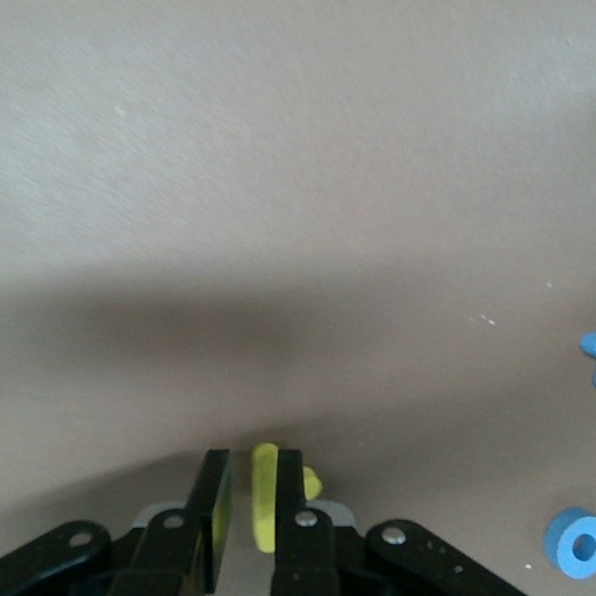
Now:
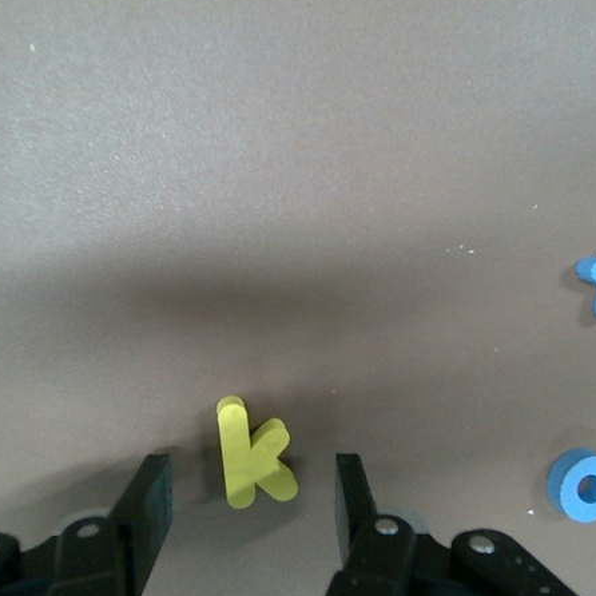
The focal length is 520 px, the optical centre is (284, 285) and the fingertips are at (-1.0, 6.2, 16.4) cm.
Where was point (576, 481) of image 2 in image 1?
[572, 539]
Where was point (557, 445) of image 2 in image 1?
[556, 503]
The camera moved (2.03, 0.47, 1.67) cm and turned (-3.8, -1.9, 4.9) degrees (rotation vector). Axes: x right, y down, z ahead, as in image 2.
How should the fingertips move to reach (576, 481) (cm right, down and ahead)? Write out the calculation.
In image 1: (572, 539)
Lens distortion: small
Corrected for the turn = (572, 539) rotated by (3.8, 1.9, -4.9) degrees = (606, 476)
Parallax in x = 606 - 576 = 30 px
Pixels from centre = 606 - 284 = 322 px
Depth = (focal length * move right - pixels from centre * move ahead) / parallax = (520 * 2.03 - 322 * 1.67) / 30 = (1055.6 - 537.74) / 30 = 517.86 / 30 = 17.3 cm
Right of the camera ≈ 9.8 cm
Down from the camera ≈ 6.7 cm
From the fingertips = (right, down, depth) - fingertips = (9.8, 6.7, 17.3) - (-1.0, 6.2, 16.4) = (10.8, 0.5, 0.9) cm
Would closing now pinch that exact spot? no
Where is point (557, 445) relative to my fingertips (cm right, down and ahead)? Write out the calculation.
In image 1: (556, 503)
Lens distortion: small
Corrected for the turn = (556, 503) rotated by (3.8, 1.9, -4.9) degrees = (588, 443)
Parallax in x = 588 - 557 = 31 px
Pixels from centre = 588 - 284 = 304 px
Depth = (focal length * move right - pixels from centre * move ahead) / parallax = (520 * 2.03 - 304 * 1.67) / 31 = (1055.6 - 507.68) / 31 = 547.92 / 31 = 17.7 cm
Right of the camera ≈ 9.4 cm
Down from the camera ≈ 5.6 cm
From the fingertips = (right, down, depth) - fingertips = (9.4, 5.6, 17.7) - (-1.0, 6.2, 16.4) = (10.4, -0.6, 1.3) cm
Would closing now pinch that exact spot? no
